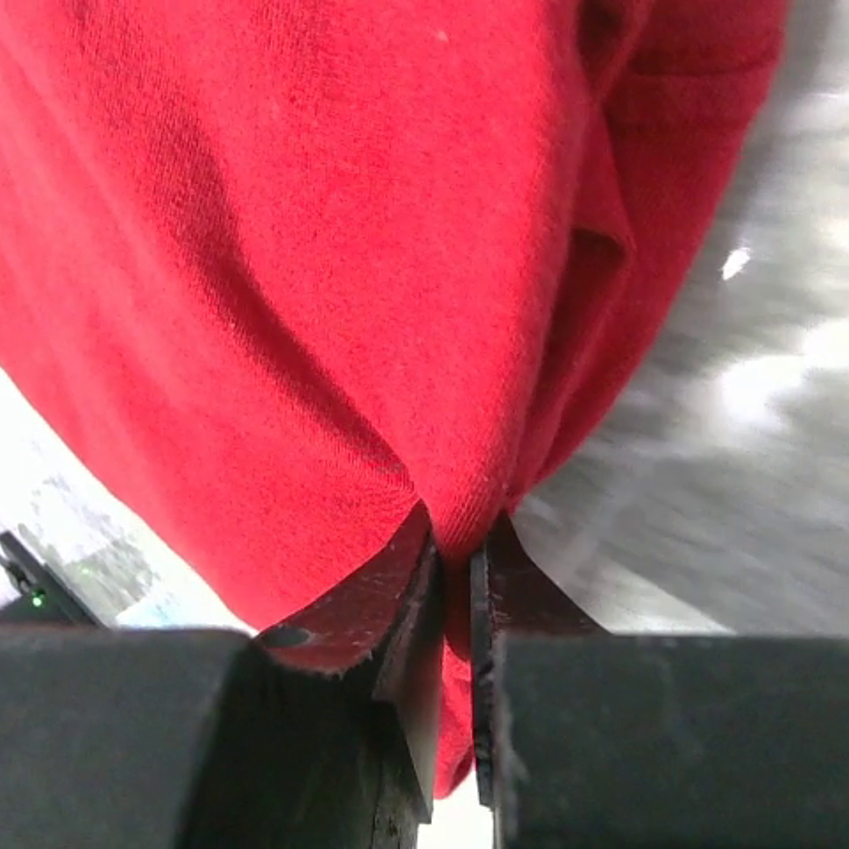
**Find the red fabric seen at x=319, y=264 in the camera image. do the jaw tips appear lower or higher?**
Lower.

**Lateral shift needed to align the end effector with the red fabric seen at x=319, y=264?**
Left 28mm.

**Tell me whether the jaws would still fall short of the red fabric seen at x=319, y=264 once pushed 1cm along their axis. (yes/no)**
Yes.

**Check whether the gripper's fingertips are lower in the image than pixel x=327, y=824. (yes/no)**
No.

